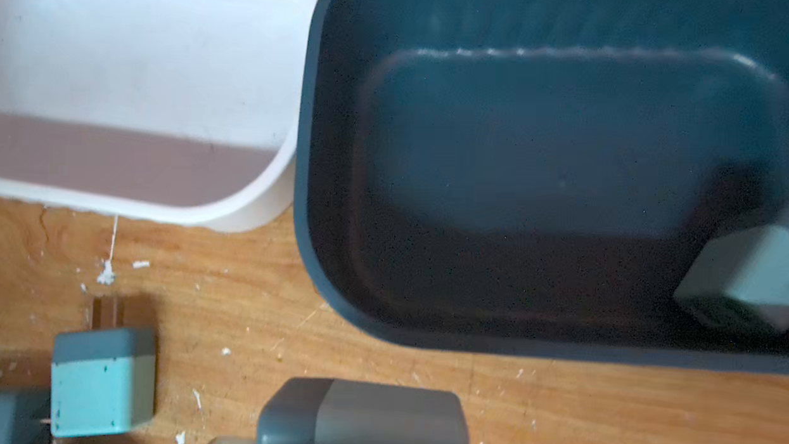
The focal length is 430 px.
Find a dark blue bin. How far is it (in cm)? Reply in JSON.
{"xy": [574, 89], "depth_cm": 22.8}
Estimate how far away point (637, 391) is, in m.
0.20
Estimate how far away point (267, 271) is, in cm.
23.1
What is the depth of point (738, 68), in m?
0.22
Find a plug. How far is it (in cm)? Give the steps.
Position in the image: (101, 358)
Opposite edges: (103, 298), (103, 434)
Span in pixels = 434 - 298 = 136 px
True span ~ 6.7 cm
Distance = focal length * true span / span in pixels = 430 * 6.7 / 136 = 21.2 cm
